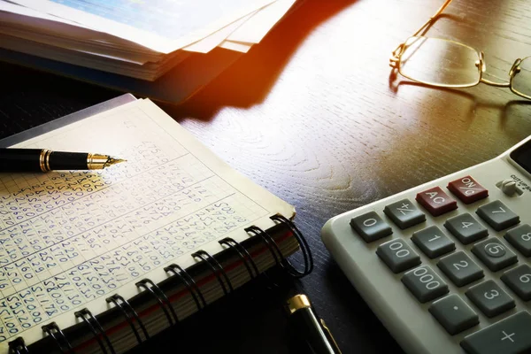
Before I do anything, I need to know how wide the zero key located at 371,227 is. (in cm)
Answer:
1.4 cm.
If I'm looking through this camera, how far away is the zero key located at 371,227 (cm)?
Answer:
26.3 cm.
